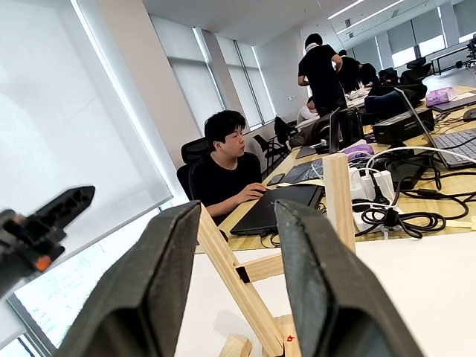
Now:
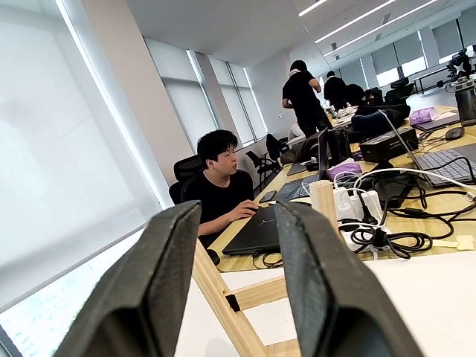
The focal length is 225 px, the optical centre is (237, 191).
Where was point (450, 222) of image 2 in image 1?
[465, 203]
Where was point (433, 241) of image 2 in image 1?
[447, 221]
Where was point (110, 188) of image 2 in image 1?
[119, 170]
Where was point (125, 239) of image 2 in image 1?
[134, 220]
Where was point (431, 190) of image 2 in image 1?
[446, 172]
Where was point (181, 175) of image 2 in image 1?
[189, 157]
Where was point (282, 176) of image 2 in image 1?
[291, 159]
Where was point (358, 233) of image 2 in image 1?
[369, 213]
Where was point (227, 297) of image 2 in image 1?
[237, 269]
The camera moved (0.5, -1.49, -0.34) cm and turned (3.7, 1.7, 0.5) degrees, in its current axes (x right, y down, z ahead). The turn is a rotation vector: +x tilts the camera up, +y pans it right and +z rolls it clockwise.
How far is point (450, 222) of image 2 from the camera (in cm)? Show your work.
In image 1: (465, 203)
Lens distortion: small
Corrected for the turn = (465, 203) rotated by (-3.7, -1.7, -0.5) degrees = (453, 215)
Disparity in y = 215 − 222 = -7 px, too small to triangulate
Estimated depth ≈ 47.9 cm
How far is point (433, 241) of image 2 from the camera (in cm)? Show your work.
In image 1: (447, 221)
Lens distortion: small
Corrected for the turn = (447, 221) rotated by (-3.7, -1.7, -0.5) degrees = (437, 233)
Disparity in y = 233 − 241 = -8 px, too small to triangulate
Estimated depth ≈ 44.6 cm
